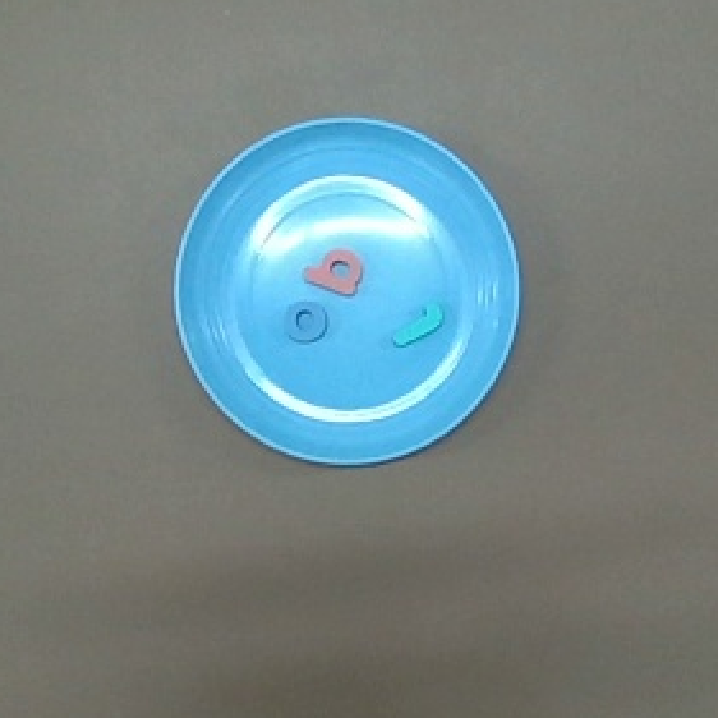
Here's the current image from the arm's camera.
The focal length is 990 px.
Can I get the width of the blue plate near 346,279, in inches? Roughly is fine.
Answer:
8 inches
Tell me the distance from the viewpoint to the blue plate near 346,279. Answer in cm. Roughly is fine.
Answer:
59 centimeters
